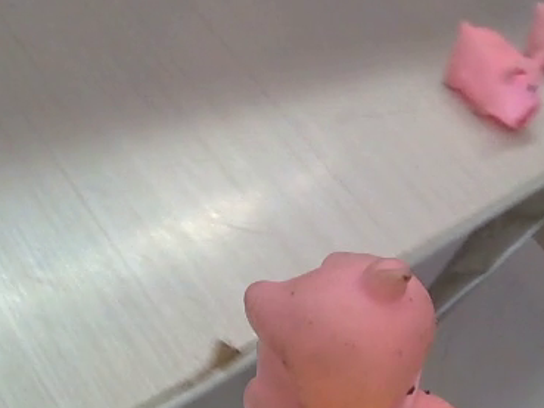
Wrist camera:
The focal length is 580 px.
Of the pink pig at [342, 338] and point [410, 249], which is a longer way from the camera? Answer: point [410, 249]
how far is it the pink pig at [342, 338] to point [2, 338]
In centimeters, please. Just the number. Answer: 9.0
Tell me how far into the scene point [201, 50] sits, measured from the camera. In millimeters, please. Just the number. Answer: 223
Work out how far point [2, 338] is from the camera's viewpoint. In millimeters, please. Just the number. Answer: 139
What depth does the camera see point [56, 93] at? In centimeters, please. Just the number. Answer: 19.1
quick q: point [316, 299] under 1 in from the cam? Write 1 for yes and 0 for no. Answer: 0
